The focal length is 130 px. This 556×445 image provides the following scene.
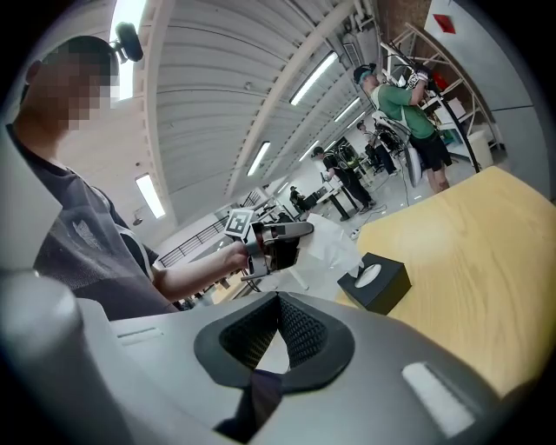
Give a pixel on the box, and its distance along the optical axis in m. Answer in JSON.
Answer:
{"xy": [376, 283], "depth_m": 0.199}

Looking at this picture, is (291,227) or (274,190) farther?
(274,190)

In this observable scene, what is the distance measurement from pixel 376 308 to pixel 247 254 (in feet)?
0.922

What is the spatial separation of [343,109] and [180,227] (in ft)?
22.456

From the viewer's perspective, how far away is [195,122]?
1.399 metres

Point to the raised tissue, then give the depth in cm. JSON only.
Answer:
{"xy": [336, 247], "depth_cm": 24.5}

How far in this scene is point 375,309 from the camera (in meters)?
0.181

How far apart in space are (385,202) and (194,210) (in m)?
4.727

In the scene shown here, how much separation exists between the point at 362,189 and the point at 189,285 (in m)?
3.002

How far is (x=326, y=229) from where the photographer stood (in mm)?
261

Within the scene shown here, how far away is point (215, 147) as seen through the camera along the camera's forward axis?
85.27 inches

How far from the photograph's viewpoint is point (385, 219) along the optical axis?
454 mm

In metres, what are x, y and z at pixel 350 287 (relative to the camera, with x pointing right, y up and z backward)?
(0.154, -0.133, -0.244)

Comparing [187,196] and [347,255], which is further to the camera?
[187,196]

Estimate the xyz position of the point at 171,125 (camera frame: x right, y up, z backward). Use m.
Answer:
(-1.390, 1.296, -1.176)

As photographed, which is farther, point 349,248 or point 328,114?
point 328,114

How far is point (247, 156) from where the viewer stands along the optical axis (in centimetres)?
295.5

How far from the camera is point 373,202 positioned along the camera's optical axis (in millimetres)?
2456

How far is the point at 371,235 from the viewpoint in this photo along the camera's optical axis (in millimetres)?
451
